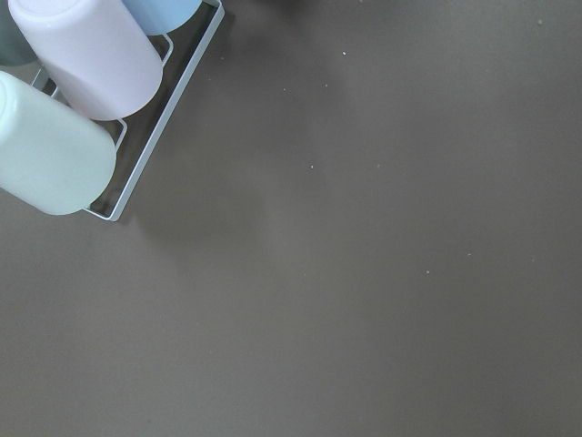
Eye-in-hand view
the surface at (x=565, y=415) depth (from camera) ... 346 mm
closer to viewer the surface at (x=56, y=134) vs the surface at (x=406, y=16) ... The surface at (x=56, y=134)
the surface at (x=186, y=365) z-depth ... 364 mm
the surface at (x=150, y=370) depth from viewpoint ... 365 mm
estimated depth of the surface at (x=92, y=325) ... 371 mm
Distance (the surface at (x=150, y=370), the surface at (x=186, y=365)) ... 32 mm
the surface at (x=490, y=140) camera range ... 370 mm
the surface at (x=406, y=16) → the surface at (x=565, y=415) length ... 369 mm
